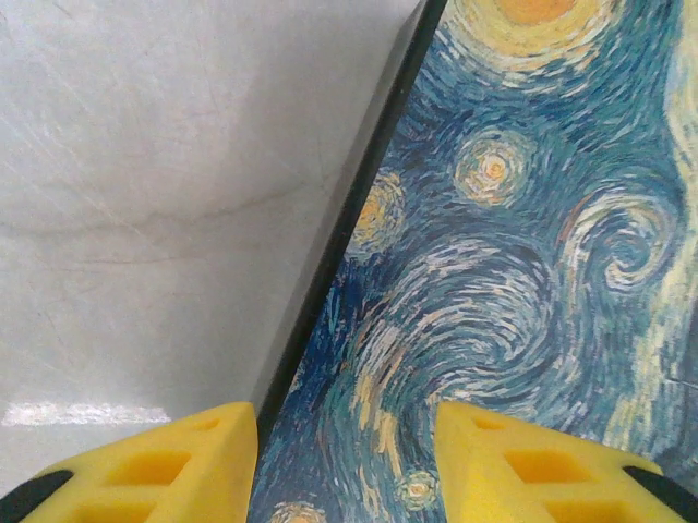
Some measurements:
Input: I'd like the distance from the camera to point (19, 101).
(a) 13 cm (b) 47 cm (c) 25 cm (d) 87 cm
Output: (a) 13 cm
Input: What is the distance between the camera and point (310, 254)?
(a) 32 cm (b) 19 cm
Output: (b) 19 cm
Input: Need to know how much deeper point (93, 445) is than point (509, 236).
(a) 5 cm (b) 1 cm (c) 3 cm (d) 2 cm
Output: (a) 5 cm
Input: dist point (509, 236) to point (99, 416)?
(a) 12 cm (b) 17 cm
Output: (b) 17 cm
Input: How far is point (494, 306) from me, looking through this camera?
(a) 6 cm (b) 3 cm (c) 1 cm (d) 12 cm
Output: (d) 12 cm
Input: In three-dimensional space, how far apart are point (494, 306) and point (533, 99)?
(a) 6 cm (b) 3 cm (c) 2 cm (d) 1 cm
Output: (a) 6 cm
